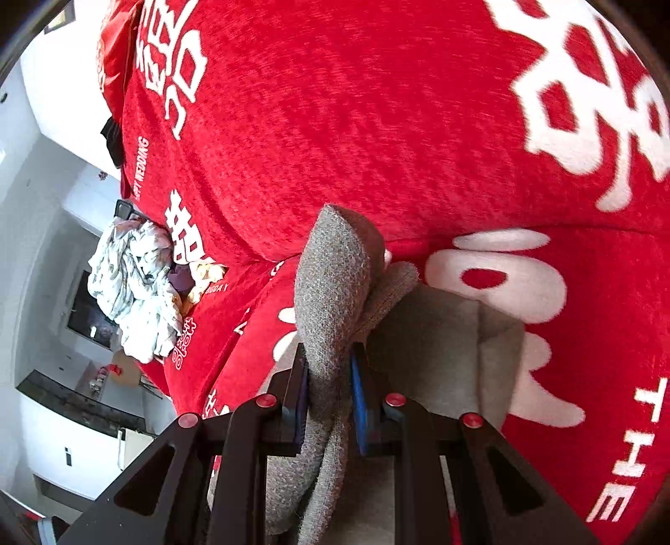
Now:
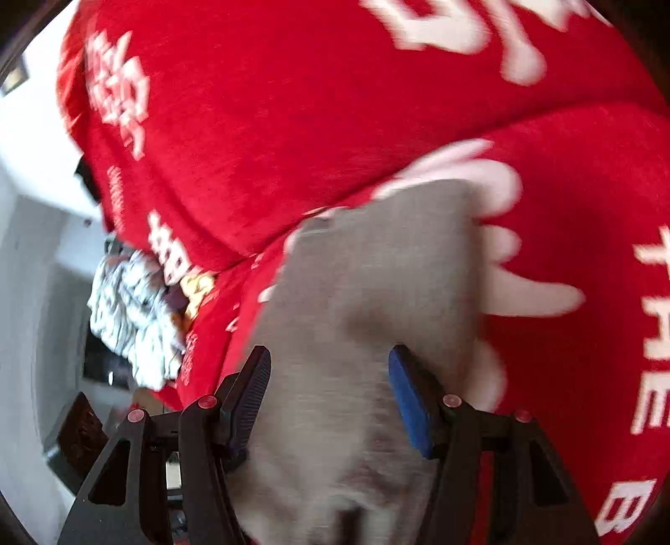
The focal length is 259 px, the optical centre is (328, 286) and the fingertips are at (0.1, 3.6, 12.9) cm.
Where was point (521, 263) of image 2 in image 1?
[544, 374]
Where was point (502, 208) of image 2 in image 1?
[543, 316]
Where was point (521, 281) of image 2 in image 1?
[540, 389]
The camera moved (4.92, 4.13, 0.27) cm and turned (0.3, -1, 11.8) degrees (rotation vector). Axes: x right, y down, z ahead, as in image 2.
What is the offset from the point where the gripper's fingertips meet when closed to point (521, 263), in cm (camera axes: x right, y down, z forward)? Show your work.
Match in image 1: (544, 374)
Lens distortion: too large to triangulate
Estimated depth ≈ 11.4 cm
Right of the camera ≈ 10.7 cm
Down from the camera ≈ -1.3 cm
Offset = (right, down, depth) - fingertips = (10.7, -1.3, 11.4) - (0.1, 3.6, 12.9) = (10.6, -4.9, -1.5) cm
Between the fingers? no
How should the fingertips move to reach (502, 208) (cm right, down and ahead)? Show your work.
Match in image 1: (543, 316)
Lens distortion: too large to triangulate
Estimated depth ≈ 13.3 cm
Right of the camera ≈ 11.2 cm
Down from the camera ≈ -5.0 cm
Offset = (right, down, depth) - fingertips = (11.2, -5.0, 13.3) - (0.1, 3.6, 12.9) = (11.1, -8.6, 0.4) cm
Between the fingers? no
